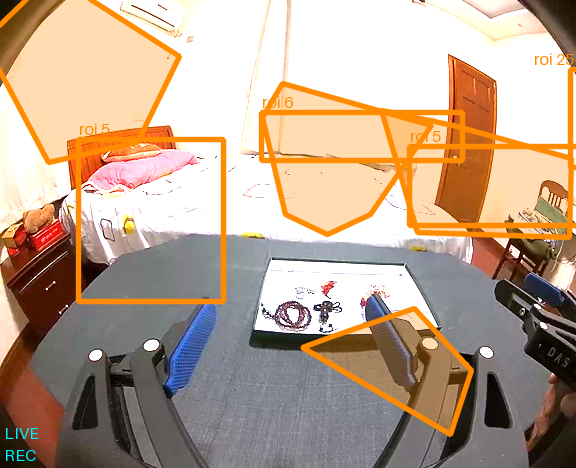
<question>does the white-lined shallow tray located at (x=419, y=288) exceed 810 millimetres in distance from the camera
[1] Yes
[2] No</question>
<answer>2</answer>
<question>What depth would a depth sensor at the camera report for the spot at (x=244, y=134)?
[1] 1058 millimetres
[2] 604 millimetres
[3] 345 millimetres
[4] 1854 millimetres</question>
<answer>4</answer>
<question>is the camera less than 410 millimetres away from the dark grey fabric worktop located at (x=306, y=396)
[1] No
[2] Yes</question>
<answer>2</answer>
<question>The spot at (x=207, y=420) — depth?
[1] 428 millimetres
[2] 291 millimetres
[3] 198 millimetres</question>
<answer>3</answer>
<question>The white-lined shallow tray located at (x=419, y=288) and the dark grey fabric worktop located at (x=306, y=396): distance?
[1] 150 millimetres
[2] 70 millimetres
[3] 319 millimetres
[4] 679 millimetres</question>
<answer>3</answer>
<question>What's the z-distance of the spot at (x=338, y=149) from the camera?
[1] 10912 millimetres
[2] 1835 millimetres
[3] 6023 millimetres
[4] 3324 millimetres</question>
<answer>2</answer>
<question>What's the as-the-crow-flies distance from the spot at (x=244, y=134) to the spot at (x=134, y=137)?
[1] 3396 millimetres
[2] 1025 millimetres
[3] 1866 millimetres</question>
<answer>2</answer>
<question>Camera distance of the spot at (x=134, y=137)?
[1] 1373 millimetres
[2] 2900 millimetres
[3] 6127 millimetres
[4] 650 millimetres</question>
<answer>1</answer>
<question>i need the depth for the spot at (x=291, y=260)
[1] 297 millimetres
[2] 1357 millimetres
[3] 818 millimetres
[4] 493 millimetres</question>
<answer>4</answer>
